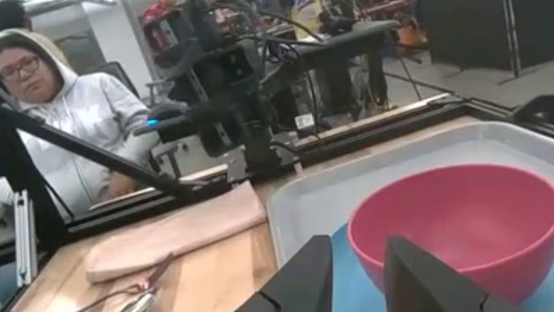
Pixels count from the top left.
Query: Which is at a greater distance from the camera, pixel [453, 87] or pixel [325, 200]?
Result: pixel [453, 87]
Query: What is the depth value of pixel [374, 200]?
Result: 37.2 cm
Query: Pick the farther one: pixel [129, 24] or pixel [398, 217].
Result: pixel [129, 24]
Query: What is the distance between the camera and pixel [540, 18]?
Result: 347.4 cm
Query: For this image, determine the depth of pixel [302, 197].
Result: 64.1 cm
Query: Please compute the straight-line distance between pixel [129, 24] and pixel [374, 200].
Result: 422.9 cm
